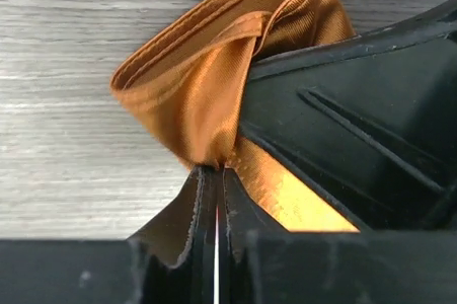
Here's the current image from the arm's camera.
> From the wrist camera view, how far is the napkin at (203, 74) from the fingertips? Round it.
That's about 0.04 meters.
